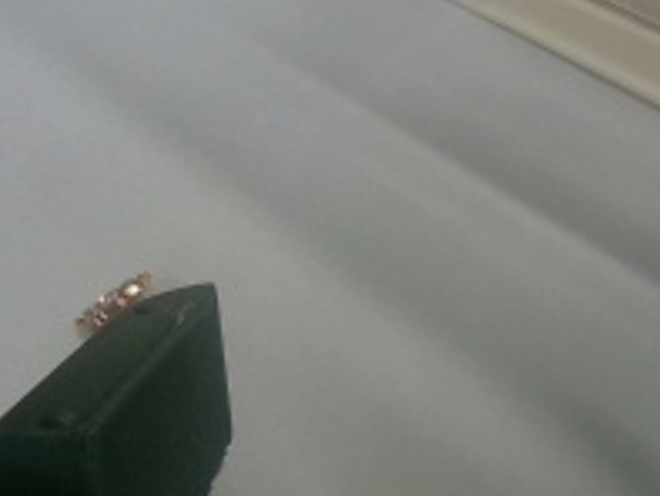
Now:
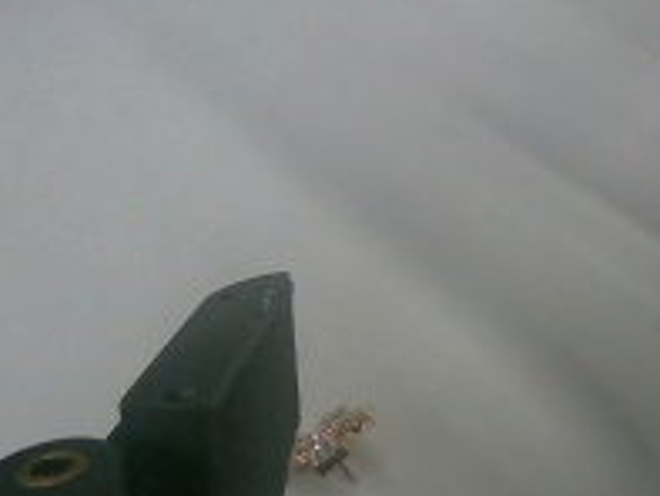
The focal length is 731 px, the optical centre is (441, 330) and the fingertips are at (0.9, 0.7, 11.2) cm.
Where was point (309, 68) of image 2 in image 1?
[124, 9]
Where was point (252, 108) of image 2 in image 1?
[71, 44]
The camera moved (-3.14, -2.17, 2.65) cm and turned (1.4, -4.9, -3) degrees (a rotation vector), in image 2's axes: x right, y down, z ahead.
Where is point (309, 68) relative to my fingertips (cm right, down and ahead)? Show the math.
In image 1: (124, 9)
Lens distortion: small
Corrected for the turn = (124, 9) rotated by (-1.4, 4.9, 3) degrees = (214, 26)
Parallax in x = 214 - 309 = -95 px
Pixels from centre = 214 - 441 = -227 px
Depth = (focal length × move right - pixels from centre × move ahead) / parallax = (731 × (-3.14) - (-227) × 2.65) / (-95) = (-2295.34 - (-601.55)) / (-95) = -1693.79 / (-95) = 17.8 cm
Right of the camera = (x - centre x) × depth / focal length = (309 - 441) × 17.8 / 731 = -3.2 cm
Down from the camera = (y - centre y) × depth / focal length = (68 - 330) × 17.8 / 731 = -6.4 cm
Offset = (right, down, depth) - fingertips = (-3.2, -6.4, 17.8) - (0.9, 0.7, 11.2) = (-4.1, -7.1, 6.6) cm
Would the fingertips close on that exact spot? no
